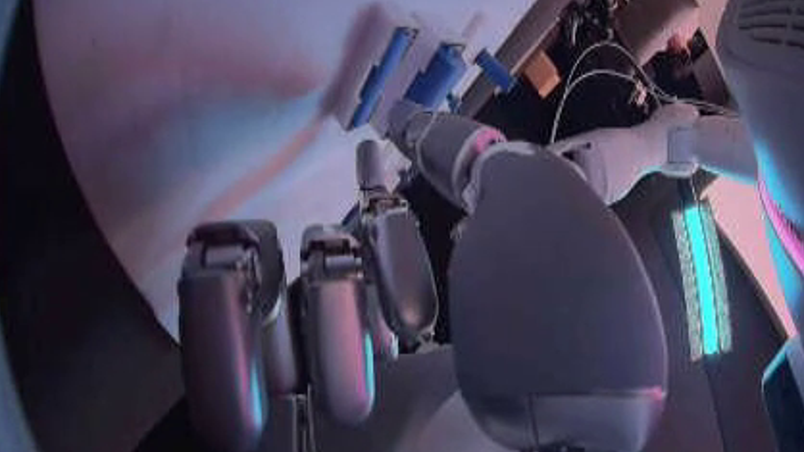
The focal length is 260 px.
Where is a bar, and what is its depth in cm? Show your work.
Location: (383, 79)
Edge pixels: (353, 127), (407, 28)
Apparent size = √((407 − 353)² + (127 − 28)²) = 113 px
Physical size ≈ 4.9 cm
Distance = focal length × physical size ÷ apparent size = 260 × 4.9 ÷ 113 = 11.3 cm
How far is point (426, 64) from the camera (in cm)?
13.2
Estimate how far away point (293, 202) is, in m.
0.167
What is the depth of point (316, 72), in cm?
9.7
